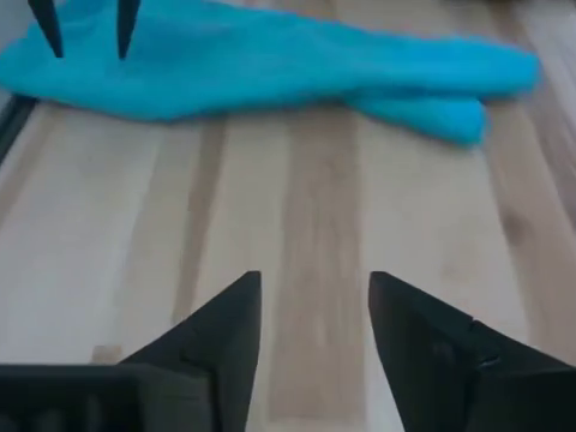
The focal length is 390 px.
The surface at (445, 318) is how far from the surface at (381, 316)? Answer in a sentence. The straight-line distance between the surface at (381, 316) and the surface at (445, 318) is 2.2 cm.
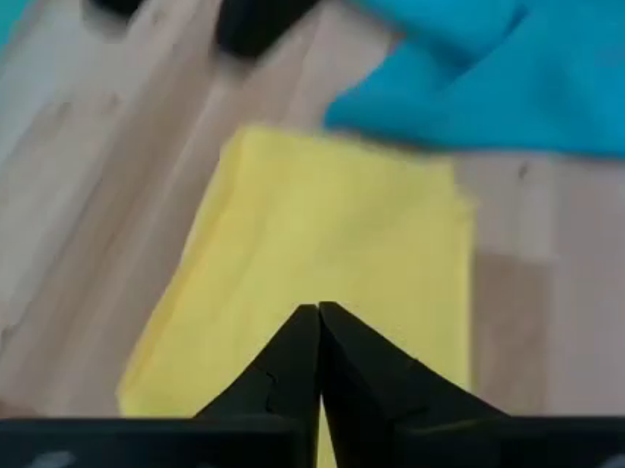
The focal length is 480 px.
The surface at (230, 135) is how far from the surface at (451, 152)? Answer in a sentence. The straight-line distance between the surface at (451, 152) and the surface at (230, 135) is 11.2 cm.
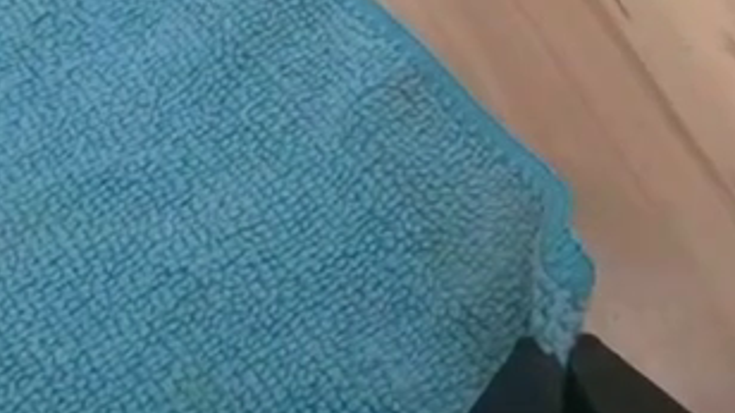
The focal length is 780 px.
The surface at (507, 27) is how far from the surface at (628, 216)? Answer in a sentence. The straight-line distance between the surface at (628, 216) and the surface at (507, 27) is 4.0 cm.
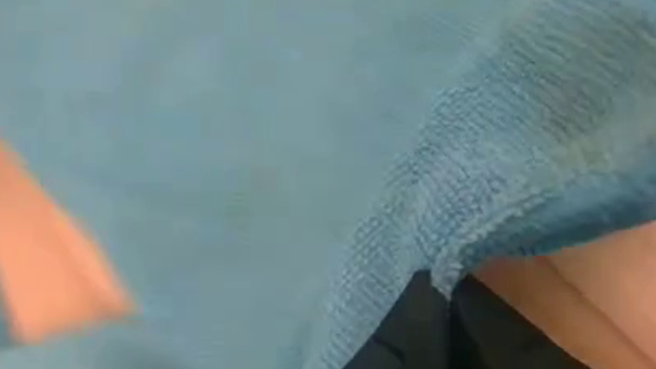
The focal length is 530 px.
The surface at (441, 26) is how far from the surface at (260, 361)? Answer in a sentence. The straight-line distance between the surface at (260, 361) and the surface at (441, 26) is 12.1 cm.
